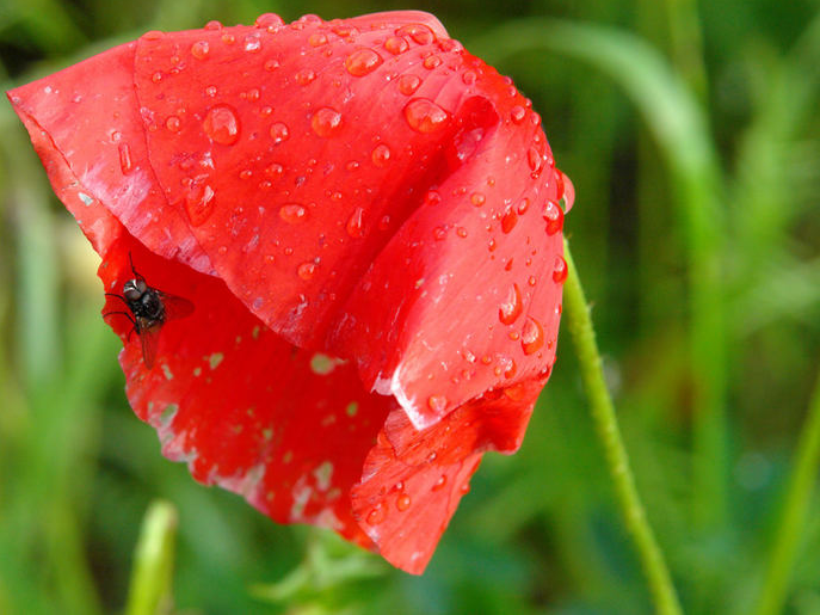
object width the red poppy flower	1.7 inches
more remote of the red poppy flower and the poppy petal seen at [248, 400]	The poppy petal
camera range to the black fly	5.1 inches
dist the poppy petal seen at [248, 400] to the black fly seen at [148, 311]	0.5 inches
